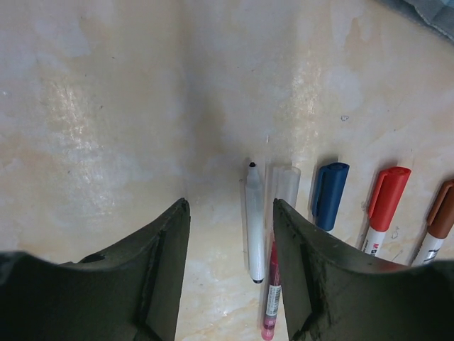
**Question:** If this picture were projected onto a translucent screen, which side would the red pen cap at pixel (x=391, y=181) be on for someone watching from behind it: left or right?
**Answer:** left

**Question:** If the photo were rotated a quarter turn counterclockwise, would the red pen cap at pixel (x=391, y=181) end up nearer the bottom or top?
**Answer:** top

